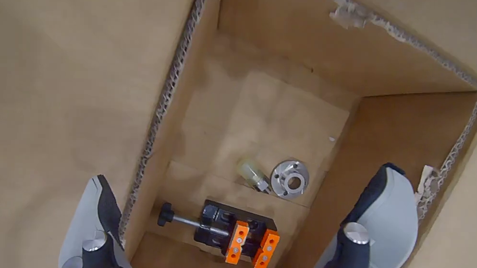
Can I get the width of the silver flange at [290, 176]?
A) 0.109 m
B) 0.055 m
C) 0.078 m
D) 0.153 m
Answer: B)
